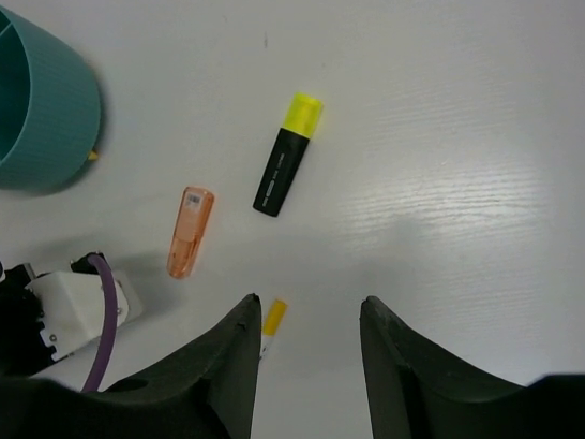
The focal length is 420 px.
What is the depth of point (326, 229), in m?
0.364
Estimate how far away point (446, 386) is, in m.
0.070
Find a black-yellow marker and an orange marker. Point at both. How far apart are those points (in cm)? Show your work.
Black-yellow marker: pixel (286, 156), depth: about 35.3 cm
Orange marker: pixel (190, 231), depth: about 37.6 cm
Offset in the image plane: about 10.8 cm
Depth offset = 37.6 - 35.3 = 2.3 cm
Distance = sqrt(offset in the image plane^2 + depth offset^2) = sqrt(10.8^2 + 2.3^2) = 11.0 cm
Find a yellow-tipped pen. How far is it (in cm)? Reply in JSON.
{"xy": [273, 317], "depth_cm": 37.2}
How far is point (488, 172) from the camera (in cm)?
33.7
